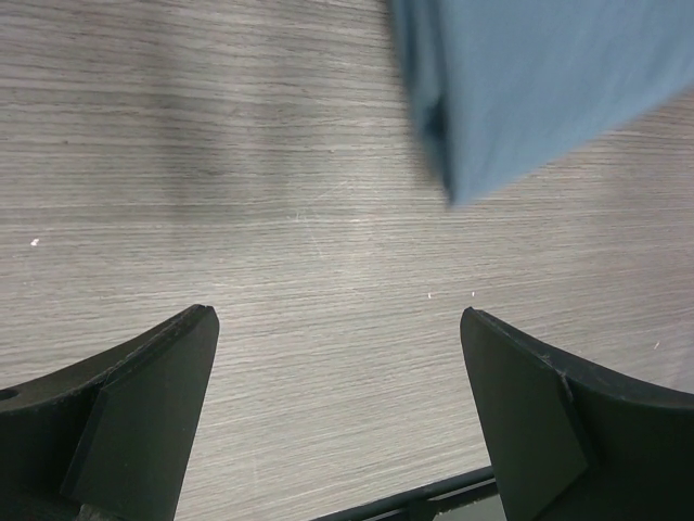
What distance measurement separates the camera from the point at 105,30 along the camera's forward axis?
15.5 cm

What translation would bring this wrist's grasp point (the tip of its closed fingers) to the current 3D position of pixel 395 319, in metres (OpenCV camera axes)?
(0.032, 0.017, 0.112)

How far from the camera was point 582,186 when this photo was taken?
28.1 centimetres

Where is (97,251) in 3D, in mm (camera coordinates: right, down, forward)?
(-108, -5, 182)

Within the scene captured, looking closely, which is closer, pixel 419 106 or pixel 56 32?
pixel 56 32

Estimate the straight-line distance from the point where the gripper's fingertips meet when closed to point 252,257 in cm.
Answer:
7.8

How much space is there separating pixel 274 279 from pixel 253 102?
0.086 meters

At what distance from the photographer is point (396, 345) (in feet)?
0.886

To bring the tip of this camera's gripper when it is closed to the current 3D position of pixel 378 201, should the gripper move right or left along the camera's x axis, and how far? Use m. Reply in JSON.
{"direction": "right", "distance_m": 0.020}

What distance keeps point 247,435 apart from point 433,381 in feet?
0.422

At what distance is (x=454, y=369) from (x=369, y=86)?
0.199m

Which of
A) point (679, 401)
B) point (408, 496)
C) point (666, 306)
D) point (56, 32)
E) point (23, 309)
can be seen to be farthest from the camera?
point (666, 306)

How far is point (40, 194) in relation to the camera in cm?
16.6

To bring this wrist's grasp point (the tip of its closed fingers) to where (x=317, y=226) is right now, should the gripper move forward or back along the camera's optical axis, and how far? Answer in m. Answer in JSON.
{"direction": "forward", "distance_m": 0.068}

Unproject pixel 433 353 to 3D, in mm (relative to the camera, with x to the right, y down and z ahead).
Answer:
(57, 61, 285)

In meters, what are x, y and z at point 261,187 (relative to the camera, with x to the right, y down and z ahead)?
(-0.040, -0.035, 0.199)

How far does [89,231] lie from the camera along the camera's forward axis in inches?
7.00

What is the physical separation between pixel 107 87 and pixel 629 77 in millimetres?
288

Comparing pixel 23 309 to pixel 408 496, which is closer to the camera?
pixel 23 309

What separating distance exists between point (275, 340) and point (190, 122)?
11.9cm

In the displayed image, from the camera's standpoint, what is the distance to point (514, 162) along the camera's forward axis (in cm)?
25.1

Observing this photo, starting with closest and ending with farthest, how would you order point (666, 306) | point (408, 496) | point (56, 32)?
1. point (56, 32)
2. point (408, 496)
3. point (666, 306)

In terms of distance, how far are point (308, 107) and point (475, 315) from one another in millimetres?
120

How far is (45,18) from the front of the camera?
0.147 m

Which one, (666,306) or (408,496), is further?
(666,306)

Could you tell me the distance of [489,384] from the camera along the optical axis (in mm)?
121

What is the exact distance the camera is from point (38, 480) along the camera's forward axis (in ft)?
0.207
